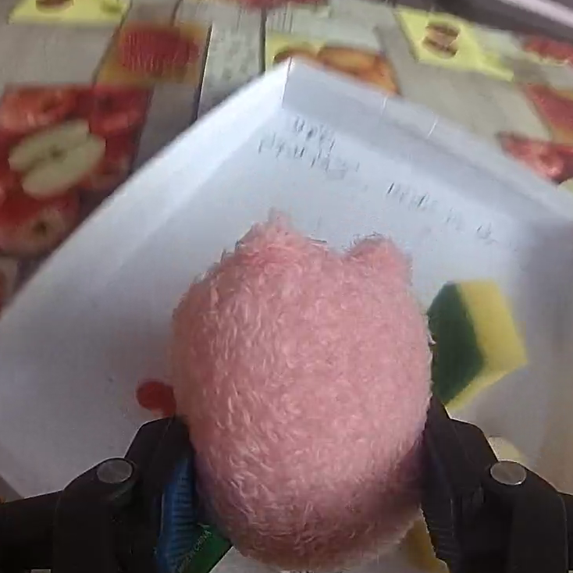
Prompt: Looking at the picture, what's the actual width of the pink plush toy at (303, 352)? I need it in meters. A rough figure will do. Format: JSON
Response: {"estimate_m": 0.05}

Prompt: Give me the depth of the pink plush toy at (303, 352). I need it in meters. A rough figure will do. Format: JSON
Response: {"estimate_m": 0.08}

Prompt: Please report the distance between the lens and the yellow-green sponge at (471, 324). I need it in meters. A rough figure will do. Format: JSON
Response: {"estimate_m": 0.19}

